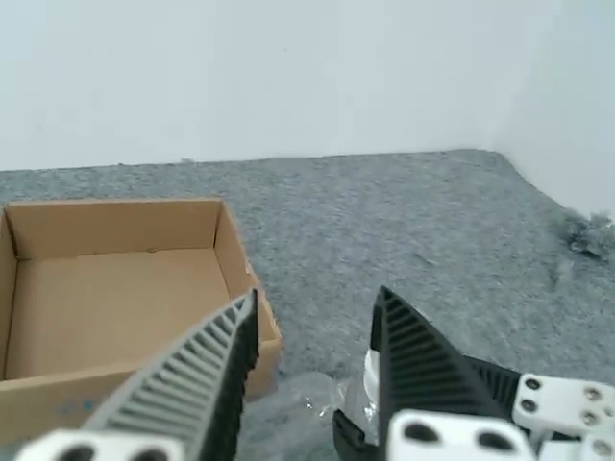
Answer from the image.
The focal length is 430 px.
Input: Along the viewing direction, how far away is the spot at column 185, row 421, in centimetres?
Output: 8.0 centimetres
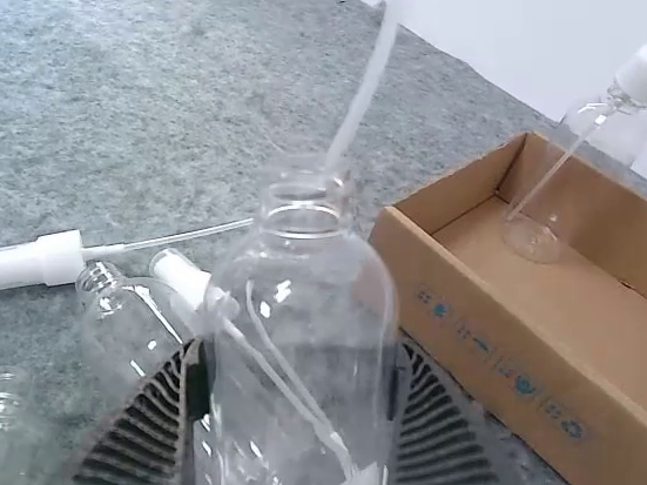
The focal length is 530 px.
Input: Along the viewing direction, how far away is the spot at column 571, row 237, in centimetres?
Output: 33.9 centimetres
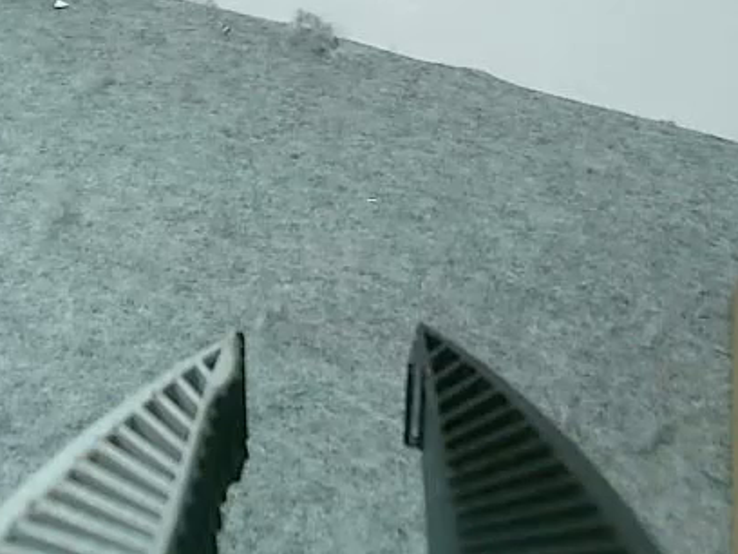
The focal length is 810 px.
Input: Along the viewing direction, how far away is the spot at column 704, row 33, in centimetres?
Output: 43.2 centimetres
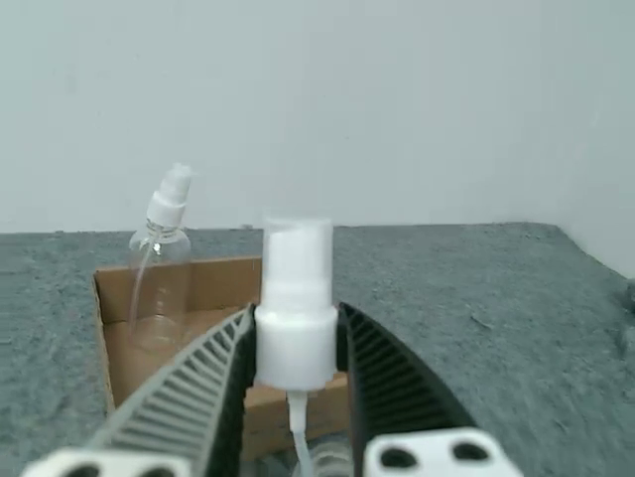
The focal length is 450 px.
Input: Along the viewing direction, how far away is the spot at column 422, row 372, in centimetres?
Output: 9.8 centimetres
